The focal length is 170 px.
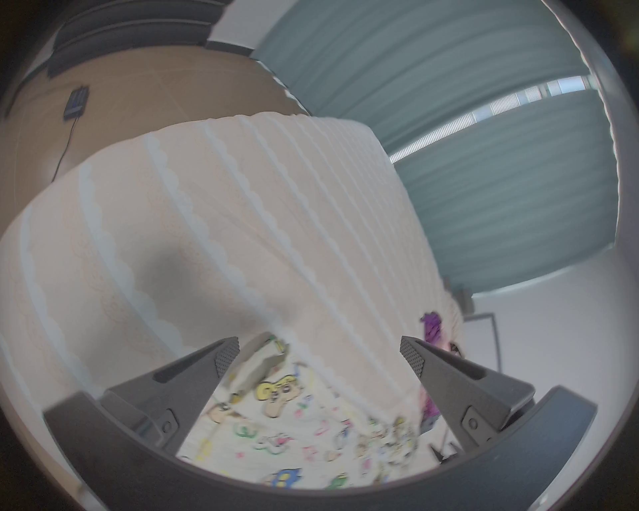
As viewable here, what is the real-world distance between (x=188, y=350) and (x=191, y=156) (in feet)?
0.63

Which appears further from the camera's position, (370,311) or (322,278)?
(370,311)

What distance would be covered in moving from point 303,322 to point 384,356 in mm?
233

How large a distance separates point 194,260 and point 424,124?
1558mm

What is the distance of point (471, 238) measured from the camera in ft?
4.31

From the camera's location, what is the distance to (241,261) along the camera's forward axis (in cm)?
16.4

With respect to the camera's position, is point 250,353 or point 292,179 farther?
point 292,179

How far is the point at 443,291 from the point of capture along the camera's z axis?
126.1 centimetres

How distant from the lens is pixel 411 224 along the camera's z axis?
826 millimetres

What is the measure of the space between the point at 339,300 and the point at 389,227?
1.209 feet

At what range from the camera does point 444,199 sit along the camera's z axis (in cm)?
123.2

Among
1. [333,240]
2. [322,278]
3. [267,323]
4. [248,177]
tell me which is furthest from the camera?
[333,240]

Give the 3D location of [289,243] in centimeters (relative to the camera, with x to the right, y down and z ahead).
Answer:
(-3.7, -1.6, 21.6)

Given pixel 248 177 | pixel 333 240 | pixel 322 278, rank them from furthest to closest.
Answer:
pixel 333 240
pixel 322 278
pixel 248 177

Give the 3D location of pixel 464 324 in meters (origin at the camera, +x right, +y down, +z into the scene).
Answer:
(1.545, 0.734, 1.414)

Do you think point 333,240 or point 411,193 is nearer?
point 333,240

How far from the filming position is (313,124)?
1.225ft

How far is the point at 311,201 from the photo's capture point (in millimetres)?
272

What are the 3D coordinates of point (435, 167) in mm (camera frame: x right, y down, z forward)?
(920, -694, 1113)

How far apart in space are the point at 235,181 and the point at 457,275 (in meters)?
2.25

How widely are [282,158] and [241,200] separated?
120 millimetres

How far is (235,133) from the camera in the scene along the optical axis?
0.20 metres

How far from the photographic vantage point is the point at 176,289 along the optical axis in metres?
0.11
